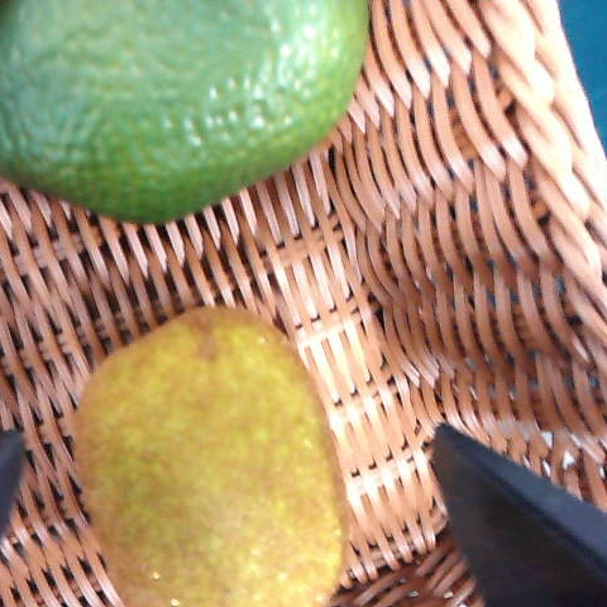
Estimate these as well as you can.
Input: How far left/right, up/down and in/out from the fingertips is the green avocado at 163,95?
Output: Left 1.3 centimetres; up 7.0 centimetres; forward 0.3 centimetres.
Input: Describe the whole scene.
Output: Two fruits, one bright green and one yellowish-brown, sit in a light brown wicker basket. Dark gripper tips reach in from the left and right edges. A bit of blue-green surface shows beyond the basket at the upper right.
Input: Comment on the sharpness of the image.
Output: Somewhat soft and grainy
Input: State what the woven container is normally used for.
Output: Holding or carrying items
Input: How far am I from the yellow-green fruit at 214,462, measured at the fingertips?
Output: About 1.1 centimetres.
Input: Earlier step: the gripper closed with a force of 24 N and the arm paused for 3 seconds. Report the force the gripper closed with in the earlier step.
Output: 24 N
